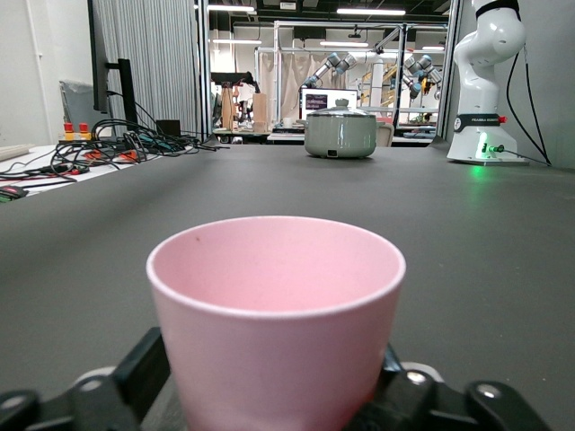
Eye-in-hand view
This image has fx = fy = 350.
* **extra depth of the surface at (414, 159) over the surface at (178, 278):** 1.037 m
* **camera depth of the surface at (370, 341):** 0.097 m
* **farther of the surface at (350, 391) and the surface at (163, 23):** the surface at (163, 23)
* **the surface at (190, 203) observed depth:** 0.511 m
